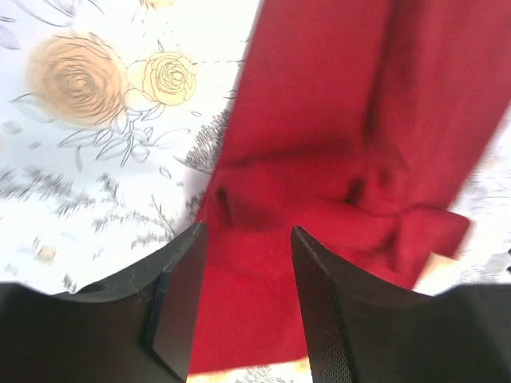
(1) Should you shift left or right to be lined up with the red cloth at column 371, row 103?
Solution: The red cloth at column 371, row 103? right.
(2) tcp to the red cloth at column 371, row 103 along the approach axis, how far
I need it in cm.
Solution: 9.2 cm ahead.
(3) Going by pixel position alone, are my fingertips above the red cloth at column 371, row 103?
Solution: No.
